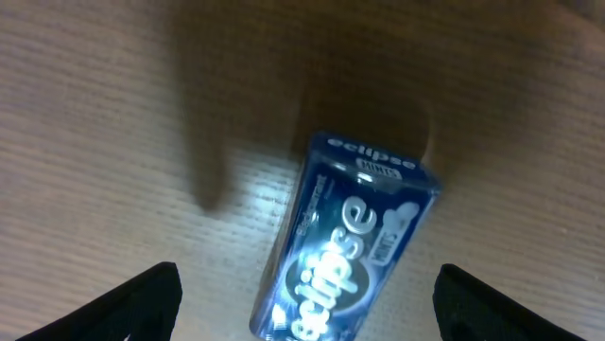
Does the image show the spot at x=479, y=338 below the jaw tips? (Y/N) Y
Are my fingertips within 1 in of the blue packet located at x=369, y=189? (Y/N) N
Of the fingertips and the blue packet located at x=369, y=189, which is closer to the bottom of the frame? the fingertips
